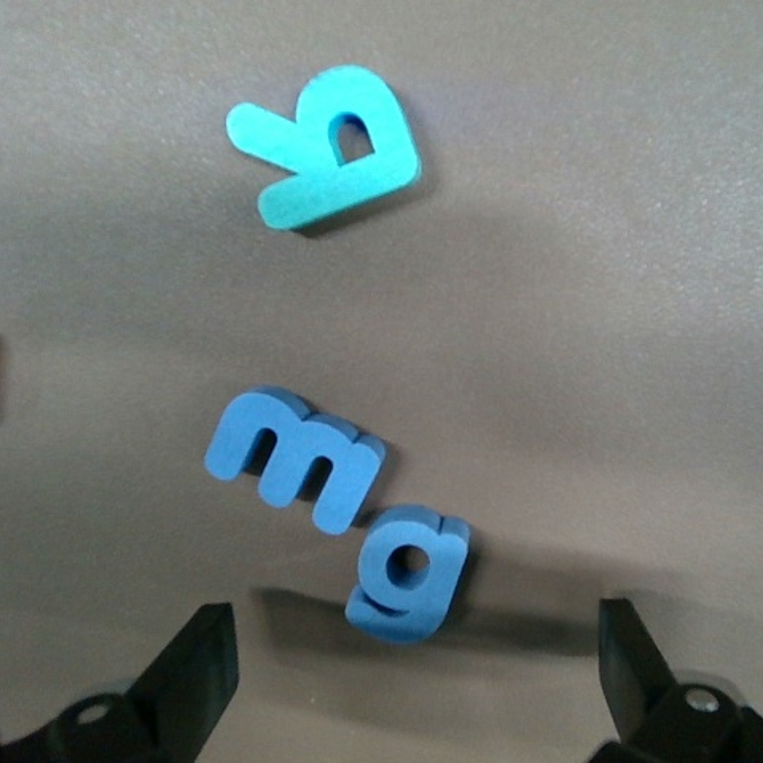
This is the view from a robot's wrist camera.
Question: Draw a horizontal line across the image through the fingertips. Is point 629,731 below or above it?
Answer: Below

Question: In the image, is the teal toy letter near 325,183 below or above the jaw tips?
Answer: Above

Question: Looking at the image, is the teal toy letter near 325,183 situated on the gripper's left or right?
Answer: Left

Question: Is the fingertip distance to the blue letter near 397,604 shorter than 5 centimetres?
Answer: Yes

